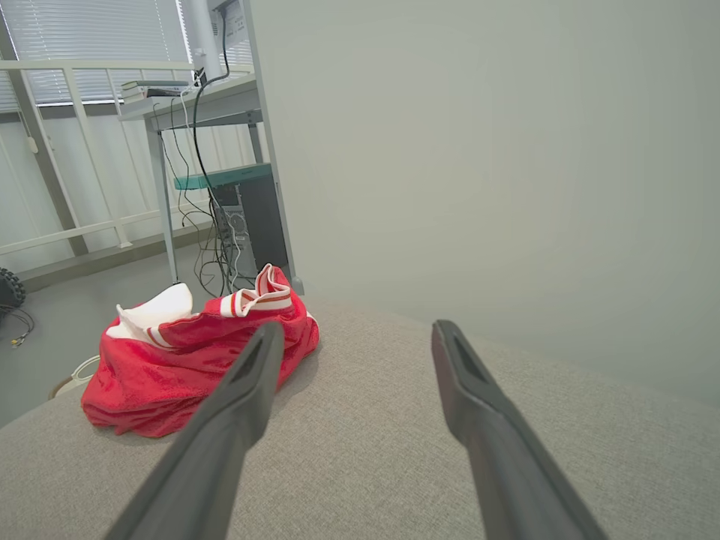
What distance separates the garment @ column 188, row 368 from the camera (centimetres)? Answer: 31.2 centimetres
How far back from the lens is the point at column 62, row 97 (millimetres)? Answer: 1765 millimetres
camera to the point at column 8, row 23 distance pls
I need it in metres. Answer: 1.573 metres
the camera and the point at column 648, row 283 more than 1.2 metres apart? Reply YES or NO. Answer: NO
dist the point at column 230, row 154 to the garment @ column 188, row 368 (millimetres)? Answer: 2225 millimetres
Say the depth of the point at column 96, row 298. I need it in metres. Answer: 1.708 metres
